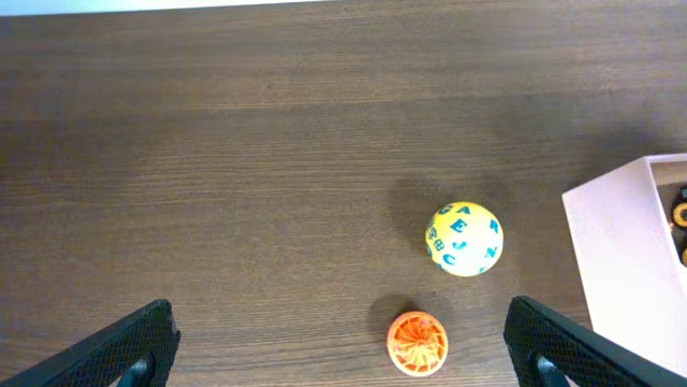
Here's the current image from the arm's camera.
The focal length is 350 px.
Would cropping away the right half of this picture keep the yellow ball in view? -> no
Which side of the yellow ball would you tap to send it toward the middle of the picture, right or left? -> right
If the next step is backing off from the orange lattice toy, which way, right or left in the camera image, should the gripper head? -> left
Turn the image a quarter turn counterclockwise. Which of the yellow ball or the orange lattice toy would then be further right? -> the orange lattice toy
